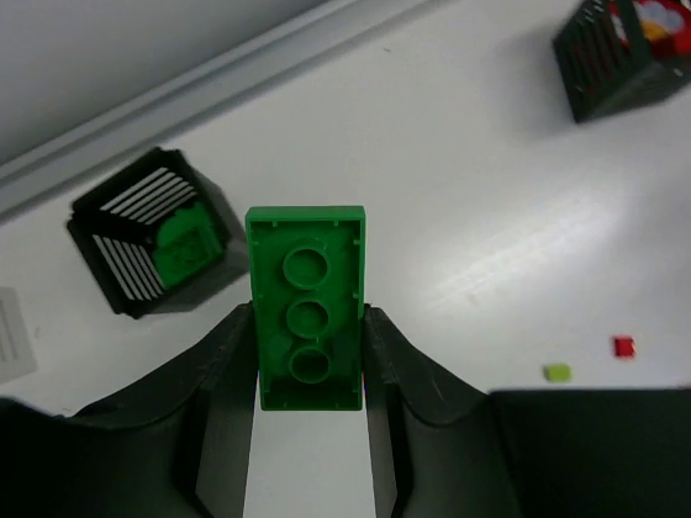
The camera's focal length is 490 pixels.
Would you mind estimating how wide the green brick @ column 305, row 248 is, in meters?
Approximately 0.031 m.
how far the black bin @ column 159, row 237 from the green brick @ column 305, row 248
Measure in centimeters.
Looks like 26.9 cm.
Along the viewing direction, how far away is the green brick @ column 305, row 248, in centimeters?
It's roughly 12.7 cm from the lens.
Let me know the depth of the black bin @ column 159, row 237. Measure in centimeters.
Approximately 36.5 cm.
